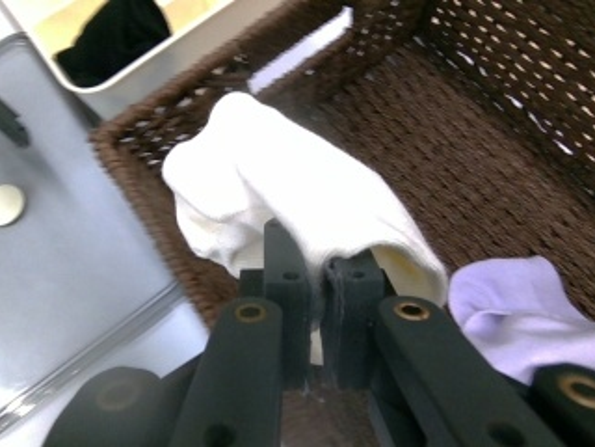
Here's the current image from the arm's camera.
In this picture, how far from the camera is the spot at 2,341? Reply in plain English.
The camera is 28.1 cm from the spot at 2,341.
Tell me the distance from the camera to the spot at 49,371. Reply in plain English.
The camera is 27.5 cm from the spot at 49,371.
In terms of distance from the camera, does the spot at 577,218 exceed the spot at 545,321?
yes
